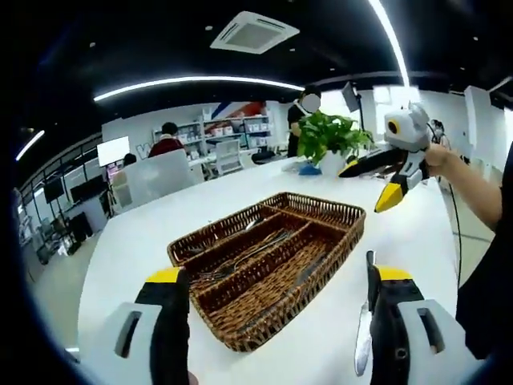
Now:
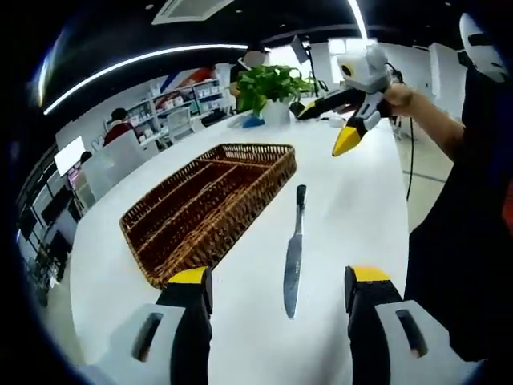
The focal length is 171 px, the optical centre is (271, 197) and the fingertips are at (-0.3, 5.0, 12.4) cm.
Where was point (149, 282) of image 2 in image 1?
[213, 333]
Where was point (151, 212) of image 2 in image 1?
[209, 251]
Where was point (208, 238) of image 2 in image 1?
[289, 300]
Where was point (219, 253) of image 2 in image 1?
[293, 312]
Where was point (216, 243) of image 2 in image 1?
[294, 304]
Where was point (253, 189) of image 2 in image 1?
[334, 254]
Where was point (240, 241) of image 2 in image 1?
[313, 301]
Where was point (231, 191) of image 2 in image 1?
[301, 247]
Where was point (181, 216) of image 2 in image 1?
[251, 268]
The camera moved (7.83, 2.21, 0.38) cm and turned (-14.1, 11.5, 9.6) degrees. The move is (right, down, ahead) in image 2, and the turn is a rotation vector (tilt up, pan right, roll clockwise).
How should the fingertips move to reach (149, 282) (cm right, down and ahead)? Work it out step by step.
Same point in image 1: (213, 333)
Lens distortion: too large to triangulate
Depth ~ 13.8 cm
Right of the camera ~ -13.9 cm
Down from the camera ~ 9.7 cm
Offset = (right, down, depth) - fingertips = (-13.9, 9.7, 13.8) - (-0.3, 5.0, 12.4) = (-13.6, 4.7, 1.4) cm
Would the fingertips close on that exact spot? no
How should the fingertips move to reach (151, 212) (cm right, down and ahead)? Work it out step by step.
Same point in image 1: (209, 251)
Lens distortion: too large to triangulate
Depth ~ 26.0 cm
Right of the camera ~ -22.6 cm
Down from the camera ~ 2.7 cm
Offset = (right, down, depth) - fingertips = (-22.6, 2.7, 26.0) - (-0.3, 5.0, 12.4) = (-22.3, -2.3, 13.6) cm
Would the fingertips close on that exact spot? no
